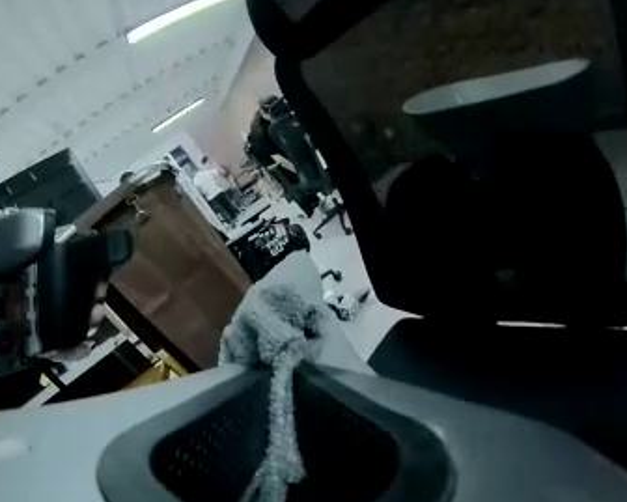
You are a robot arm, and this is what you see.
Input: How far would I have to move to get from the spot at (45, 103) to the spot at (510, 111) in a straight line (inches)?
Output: 150.9 inches
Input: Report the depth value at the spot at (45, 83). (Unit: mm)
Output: 1784 millimetres
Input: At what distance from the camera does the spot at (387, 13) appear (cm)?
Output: 26.6 centimetres
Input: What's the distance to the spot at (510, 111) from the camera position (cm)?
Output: 24.5 centimetres
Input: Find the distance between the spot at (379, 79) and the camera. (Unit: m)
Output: 0.327 metres
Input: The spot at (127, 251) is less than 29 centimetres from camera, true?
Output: yep
